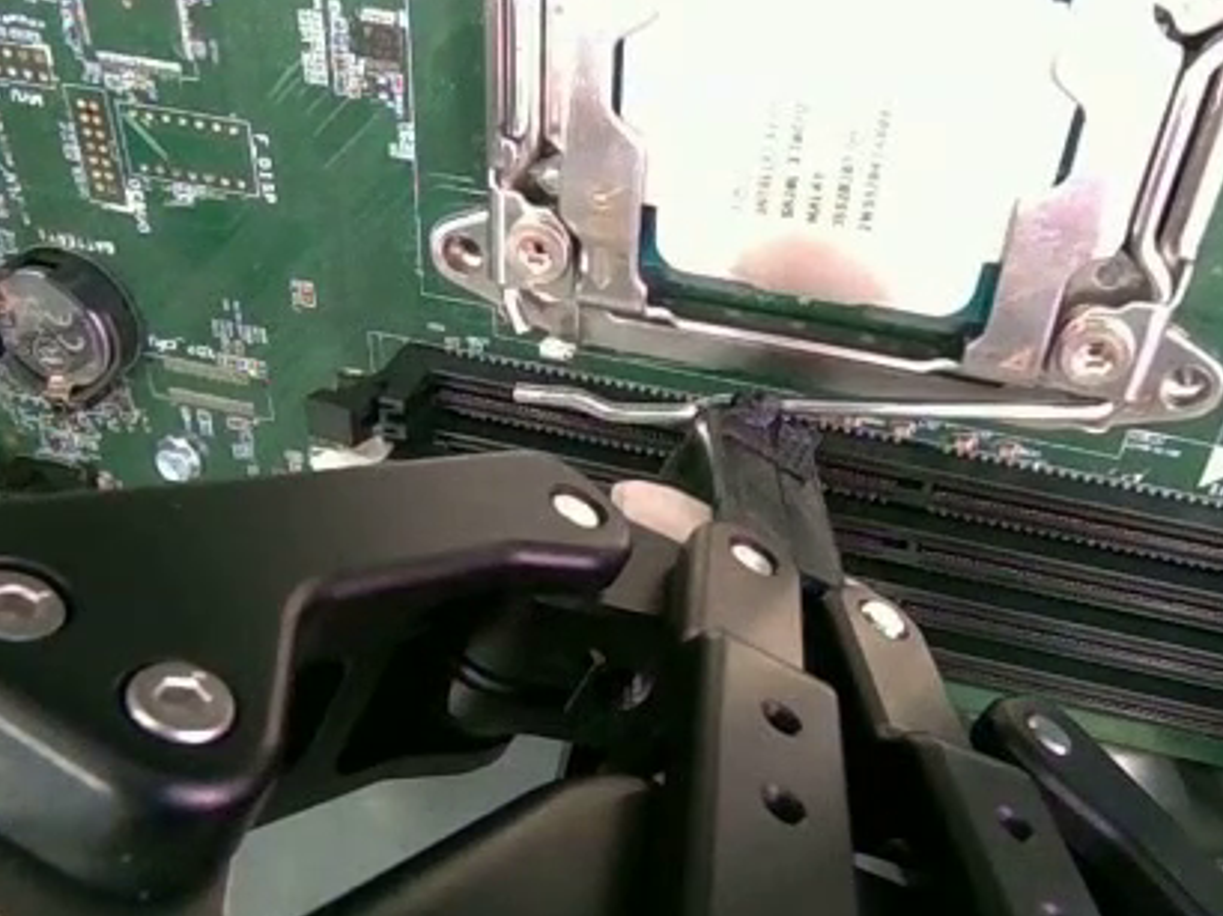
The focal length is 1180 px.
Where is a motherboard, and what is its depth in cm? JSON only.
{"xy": [213, 162], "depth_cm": 16.1}
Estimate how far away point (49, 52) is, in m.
0.157
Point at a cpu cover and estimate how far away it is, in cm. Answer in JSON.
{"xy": [562, 162], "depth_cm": 14.1}
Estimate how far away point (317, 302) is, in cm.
17.1
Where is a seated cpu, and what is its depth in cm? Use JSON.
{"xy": [857, 91], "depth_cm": 12.6}
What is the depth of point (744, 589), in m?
0.114
